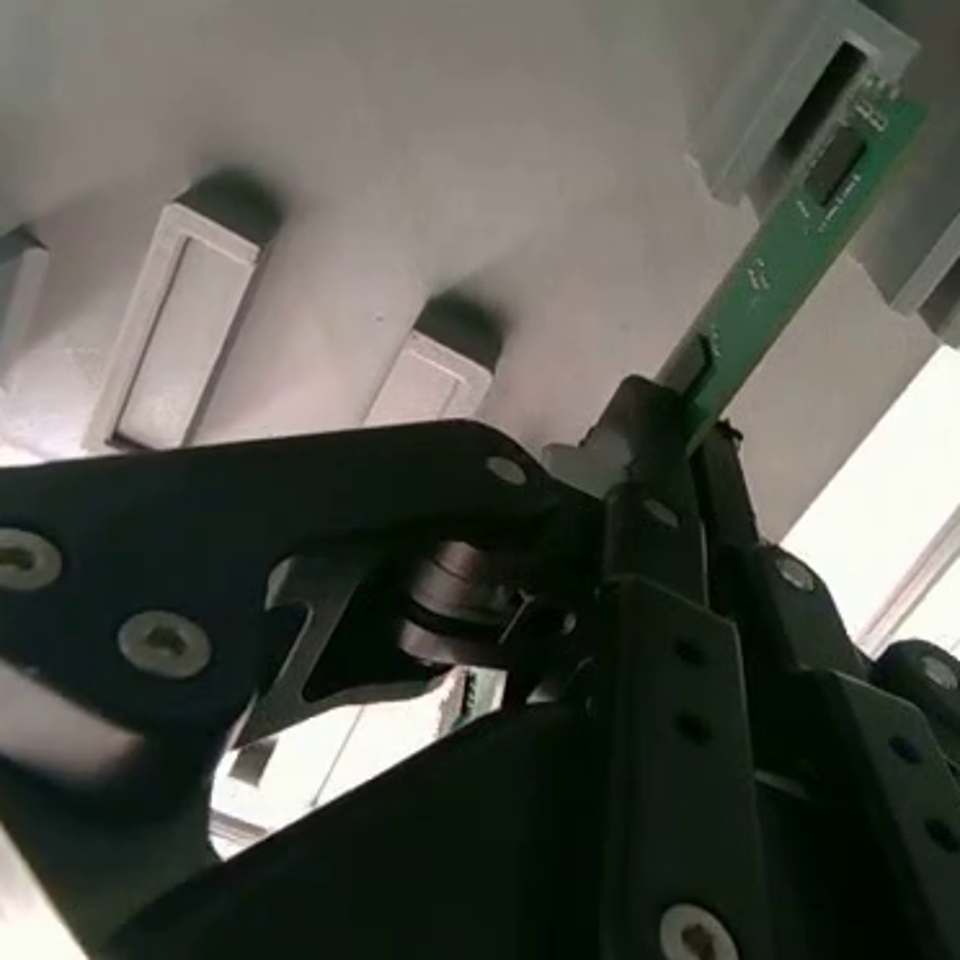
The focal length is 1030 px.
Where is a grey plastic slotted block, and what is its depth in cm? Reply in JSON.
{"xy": [819, 19], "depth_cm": 14.9}
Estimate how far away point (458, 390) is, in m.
0.193
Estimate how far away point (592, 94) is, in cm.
17.6
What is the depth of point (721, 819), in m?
0.077
